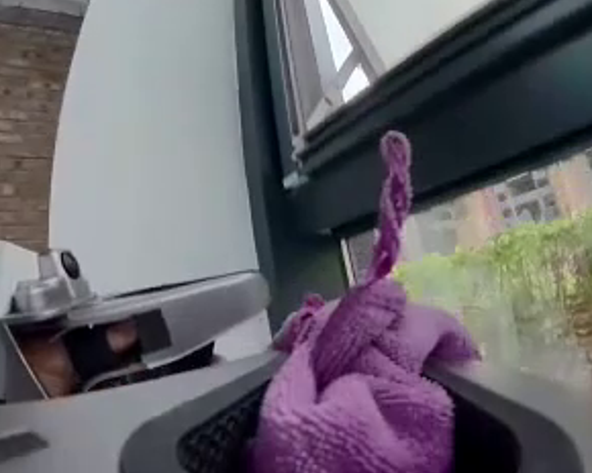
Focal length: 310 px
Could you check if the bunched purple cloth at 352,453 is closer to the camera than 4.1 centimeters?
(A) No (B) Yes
A
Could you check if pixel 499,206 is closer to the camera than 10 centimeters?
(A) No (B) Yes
A
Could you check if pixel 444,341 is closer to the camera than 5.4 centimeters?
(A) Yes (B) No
B
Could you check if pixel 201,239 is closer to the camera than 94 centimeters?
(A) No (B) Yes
B
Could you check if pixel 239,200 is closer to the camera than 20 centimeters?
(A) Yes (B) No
B
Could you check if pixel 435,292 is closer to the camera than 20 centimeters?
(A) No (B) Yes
A
